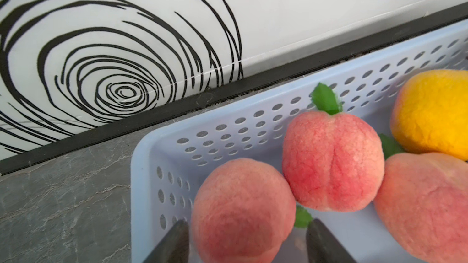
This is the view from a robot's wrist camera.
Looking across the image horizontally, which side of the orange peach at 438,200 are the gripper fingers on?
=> Left
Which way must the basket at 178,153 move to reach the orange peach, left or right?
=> Right
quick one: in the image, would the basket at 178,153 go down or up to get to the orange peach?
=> Down
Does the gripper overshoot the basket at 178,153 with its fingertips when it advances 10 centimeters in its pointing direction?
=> Yes
